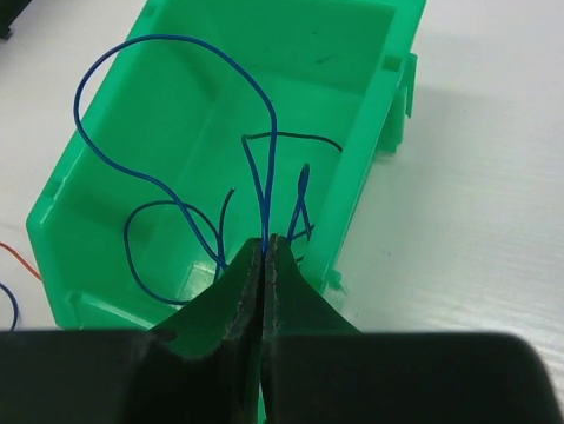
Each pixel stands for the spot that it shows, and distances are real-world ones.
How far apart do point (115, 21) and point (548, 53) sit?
272 mm

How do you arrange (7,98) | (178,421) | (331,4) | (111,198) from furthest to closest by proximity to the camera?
(7,98) > (111,198) > (331,4) > (178,421)

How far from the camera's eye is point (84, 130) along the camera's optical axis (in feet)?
0.65

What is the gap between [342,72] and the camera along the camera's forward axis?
24.0cm

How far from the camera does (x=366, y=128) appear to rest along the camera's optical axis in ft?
0.56

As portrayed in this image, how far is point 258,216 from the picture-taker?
0.25m

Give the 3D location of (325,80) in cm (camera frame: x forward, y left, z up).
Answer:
(25.4, -2.4, 7.3)

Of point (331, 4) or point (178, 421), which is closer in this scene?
point (178, 421)

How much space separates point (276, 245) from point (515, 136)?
0.528 feet

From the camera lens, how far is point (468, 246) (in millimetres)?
222

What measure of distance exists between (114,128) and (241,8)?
0.277 ft

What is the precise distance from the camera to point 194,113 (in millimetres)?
259

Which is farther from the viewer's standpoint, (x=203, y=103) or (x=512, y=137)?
(x=203, y=103)

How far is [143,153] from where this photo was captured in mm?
226

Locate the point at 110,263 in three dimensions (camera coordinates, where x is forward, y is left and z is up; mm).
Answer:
(223, 82, -24)

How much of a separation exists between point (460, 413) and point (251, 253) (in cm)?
9.9

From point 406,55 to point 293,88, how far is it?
0.326ft

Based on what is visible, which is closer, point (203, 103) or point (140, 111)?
point (140, 111)

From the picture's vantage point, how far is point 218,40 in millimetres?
255

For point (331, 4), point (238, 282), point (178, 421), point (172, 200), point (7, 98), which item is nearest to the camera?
point (178, 421)

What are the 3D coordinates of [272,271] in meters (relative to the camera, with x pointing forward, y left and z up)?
(0.113, 0.002, -0.014)

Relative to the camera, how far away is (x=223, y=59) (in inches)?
10.50

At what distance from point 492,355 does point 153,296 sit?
227 mm
